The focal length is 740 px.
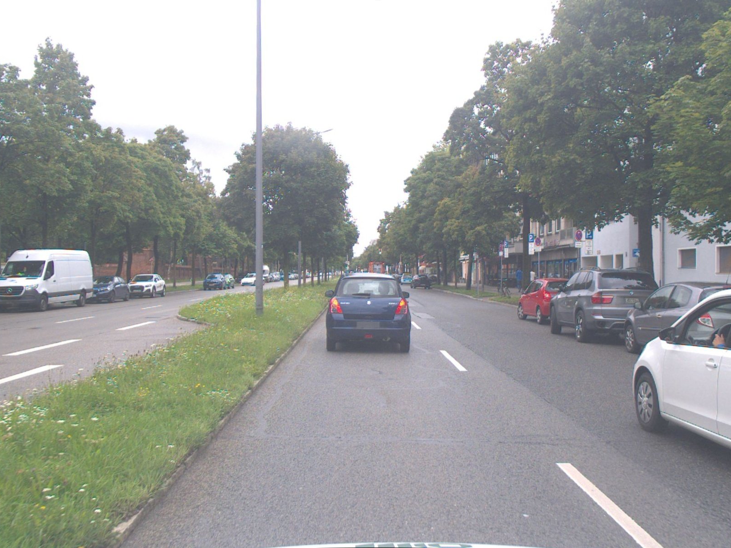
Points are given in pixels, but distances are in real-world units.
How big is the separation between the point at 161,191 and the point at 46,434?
5356cm

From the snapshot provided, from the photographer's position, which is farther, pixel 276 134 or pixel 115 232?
pixel 115 232

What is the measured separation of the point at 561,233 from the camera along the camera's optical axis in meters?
53.9

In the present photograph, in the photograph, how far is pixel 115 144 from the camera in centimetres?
4629

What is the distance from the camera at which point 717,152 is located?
14651mm

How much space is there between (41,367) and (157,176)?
46.6 meters

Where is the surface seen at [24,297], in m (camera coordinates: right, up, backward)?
(-14.09, -0.92, -30.70)

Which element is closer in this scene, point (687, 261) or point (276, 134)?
point (687, 261)

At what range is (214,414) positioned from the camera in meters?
6.90

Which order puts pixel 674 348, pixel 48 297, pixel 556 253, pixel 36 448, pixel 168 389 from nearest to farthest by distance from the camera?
pixel 36 448
pixel 674 348
pixel 168 389
pixel 48 297
pixel 556 253

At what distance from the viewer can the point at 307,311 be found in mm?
21552

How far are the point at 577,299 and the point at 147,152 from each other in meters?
43.2

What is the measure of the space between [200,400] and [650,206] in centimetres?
1692

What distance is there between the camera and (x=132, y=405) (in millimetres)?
6878

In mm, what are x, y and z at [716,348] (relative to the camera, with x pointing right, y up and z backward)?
(3028, -610, -6327)

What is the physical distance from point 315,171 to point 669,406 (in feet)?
104

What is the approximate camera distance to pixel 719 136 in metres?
15.6

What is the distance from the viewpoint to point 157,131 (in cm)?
6012

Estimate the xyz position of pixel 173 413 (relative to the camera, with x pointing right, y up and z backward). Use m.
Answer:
(-1.67, -1.15, -6.45)

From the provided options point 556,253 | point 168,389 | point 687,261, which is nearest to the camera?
point 168,389

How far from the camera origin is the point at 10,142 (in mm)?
32453

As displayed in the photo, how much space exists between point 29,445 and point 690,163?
14.9 m

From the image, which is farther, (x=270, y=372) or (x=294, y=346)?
(x=294, y=346)
